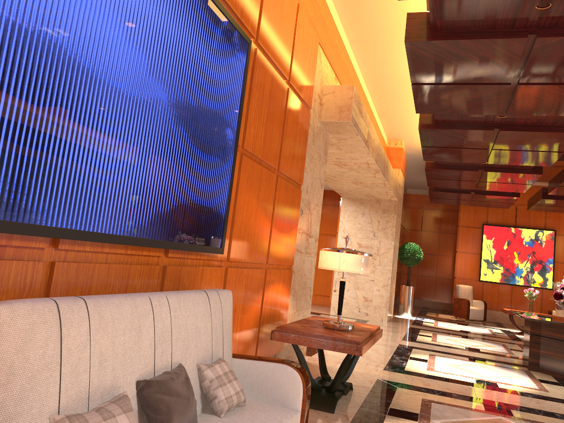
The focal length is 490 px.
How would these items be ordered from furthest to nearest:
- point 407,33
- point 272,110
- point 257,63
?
point 407,33, point 272,110, point 257,63

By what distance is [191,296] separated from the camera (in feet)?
7.82

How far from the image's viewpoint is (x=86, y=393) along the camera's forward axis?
1.61 m

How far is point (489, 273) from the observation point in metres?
14.6

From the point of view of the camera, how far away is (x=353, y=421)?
12.1ft

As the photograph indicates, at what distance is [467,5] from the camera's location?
158 inches

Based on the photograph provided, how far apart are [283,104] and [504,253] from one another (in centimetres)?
1259

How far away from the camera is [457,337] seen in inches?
380

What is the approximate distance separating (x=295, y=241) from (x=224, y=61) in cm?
231

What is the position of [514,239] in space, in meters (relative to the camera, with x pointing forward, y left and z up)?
(14.56, -6.94, -1.41)

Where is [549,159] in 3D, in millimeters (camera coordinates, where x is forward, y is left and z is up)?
(8129, -4463, 542)

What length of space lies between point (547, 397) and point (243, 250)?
4006 millimetres

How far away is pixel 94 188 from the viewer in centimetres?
195

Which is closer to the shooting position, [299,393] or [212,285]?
[299,393]

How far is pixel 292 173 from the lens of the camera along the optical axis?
457cm

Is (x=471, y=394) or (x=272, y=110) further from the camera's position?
(x=471, y=394)

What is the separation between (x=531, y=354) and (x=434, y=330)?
363cm

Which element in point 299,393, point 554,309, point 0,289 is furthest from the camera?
point 554,309

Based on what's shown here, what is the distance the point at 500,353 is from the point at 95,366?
799 cm

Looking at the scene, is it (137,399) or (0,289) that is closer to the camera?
(0,289)

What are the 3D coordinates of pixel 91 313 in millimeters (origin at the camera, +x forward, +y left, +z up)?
(1689, 659, -419)

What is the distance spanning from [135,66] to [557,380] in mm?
6674

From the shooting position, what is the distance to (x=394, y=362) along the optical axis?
626 cm
